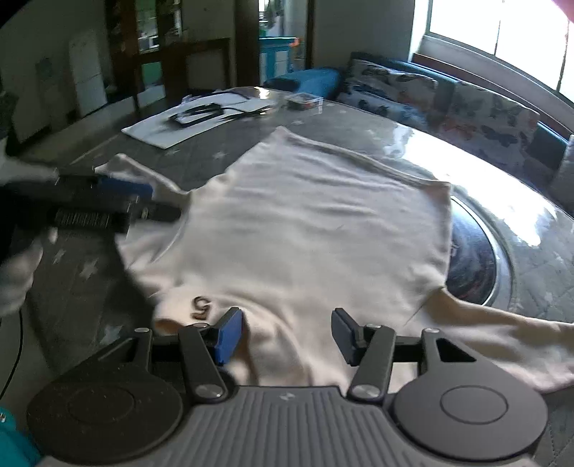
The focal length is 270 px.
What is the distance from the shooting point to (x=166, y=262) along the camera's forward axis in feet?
0.72

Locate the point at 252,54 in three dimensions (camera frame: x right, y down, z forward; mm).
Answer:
(-369, -1992, 2170)

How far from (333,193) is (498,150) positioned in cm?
156.5

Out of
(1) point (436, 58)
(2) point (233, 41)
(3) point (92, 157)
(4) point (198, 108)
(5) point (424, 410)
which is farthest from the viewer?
(2) point (233, 41)

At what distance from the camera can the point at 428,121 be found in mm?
1403

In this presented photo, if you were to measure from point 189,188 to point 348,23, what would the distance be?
79.89 inches

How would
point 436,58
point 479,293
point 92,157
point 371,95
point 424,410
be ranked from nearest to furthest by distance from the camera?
point 424,410 → point 479,293 → point 92,157 → point 371,95 → point 436,58

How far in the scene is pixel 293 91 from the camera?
1.24 m

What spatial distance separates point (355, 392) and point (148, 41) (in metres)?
5.49

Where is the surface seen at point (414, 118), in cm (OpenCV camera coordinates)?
(75.8, -78.5, 132.6)

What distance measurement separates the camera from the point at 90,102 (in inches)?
103.29

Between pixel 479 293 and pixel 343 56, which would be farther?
pixel 343 56

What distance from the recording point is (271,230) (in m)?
0.26

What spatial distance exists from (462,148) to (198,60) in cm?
274.5

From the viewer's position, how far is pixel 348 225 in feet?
0.89

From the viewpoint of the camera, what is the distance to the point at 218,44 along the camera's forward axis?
2007 mm

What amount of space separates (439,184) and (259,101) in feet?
1.42

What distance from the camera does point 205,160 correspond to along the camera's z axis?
1.170 feet

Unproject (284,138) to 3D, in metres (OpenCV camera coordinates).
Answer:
(-0.006, -0.170, 0.385)

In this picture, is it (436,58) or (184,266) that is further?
(436,58)

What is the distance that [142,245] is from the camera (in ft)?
0.77

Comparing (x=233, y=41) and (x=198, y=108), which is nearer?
(x=198, y=108)

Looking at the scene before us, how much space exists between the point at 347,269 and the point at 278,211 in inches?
3.82
